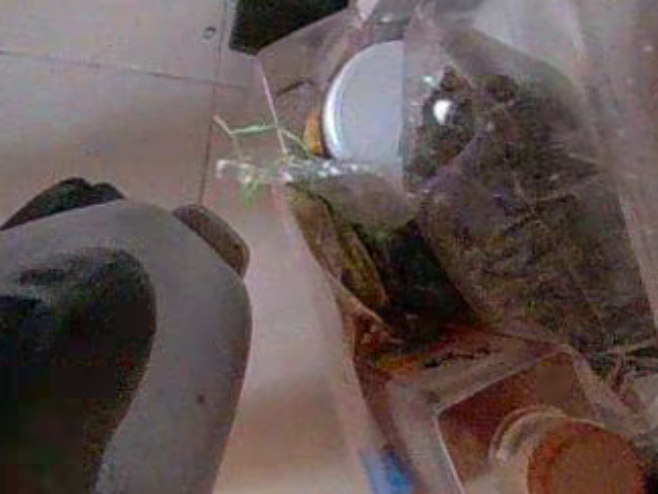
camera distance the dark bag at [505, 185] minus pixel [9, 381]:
0.262 m
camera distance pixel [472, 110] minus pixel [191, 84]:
-0.255 m
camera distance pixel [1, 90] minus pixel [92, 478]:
0.487 m
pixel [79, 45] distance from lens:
0.583 m
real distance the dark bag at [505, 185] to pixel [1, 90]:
0.400 m
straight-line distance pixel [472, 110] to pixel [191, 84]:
0.307 m
